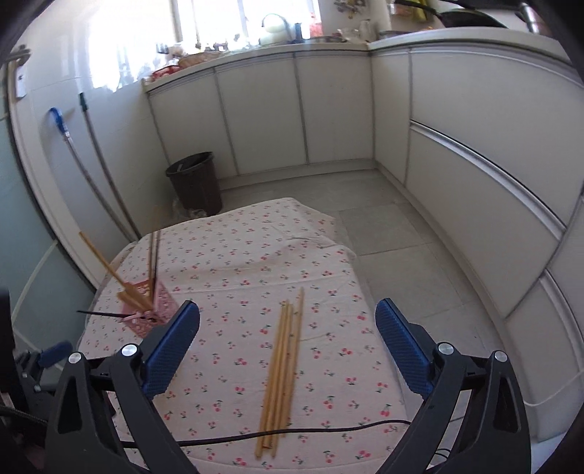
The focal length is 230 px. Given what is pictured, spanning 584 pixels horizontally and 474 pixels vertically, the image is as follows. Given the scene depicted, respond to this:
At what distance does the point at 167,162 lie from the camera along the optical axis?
3.717 feet

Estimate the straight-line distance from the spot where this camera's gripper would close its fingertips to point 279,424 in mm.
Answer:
214

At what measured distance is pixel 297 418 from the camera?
0.723ft

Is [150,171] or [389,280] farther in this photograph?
[150,171]

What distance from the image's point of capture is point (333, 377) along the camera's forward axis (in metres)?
0.258

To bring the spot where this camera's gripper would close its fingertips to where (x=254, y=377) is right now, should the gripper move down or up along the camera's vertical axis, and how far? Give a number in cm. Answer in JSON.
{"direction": "down", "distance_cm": 15.6}

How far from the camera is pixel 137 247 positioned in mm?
563

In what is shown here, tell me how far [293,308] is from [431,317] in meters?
0.469

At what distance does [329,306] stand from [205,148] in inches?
44.23

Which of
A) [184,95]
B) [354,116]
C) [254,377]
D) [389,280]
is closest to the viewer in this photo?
[254,377]

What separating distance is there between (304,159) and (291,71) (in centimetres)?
51.7

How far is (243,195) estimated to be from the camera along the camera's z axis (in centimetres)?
124.0

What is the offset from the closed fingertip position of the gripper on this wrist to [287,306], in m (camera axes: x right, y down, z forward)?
(-0.001, 0.072, 0.231)

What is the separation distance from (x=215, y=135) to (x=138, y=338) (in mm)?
1071

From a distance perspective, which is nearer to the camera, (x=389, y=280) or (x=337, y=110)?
(x=389, y=280)

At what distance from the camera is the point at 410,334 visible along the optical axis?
0.260ft

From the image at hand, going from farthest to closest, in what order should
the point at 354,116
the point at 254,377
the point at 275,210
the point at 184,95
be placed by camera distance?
the point at 354,116, the point at 184,95, the point at 275,210, the point at 254,377

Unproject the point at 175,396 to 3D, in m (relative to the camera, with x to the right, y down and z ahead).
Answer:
(-0.170, 0.236, 0.248)

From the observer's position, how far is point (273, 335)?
1.059 ft

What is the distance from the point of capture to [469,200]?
0.509 metres

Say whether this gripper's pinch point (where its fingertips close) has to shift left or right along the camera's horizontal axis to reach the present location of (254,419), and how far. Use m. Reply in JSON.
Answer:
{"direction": "left", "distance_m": 0.045}

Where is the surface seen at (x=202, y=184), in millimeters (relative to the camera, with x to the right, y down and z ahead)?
(-406, -269, 991)

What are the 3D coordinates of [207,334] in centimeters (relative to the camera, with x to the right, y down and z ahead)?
(-13.3, 15.6, 33.4)

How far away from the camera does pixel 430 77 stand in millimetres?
490

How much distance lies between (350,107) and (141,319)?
125.3cm

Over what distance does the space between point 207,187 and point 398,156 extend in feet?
3.054
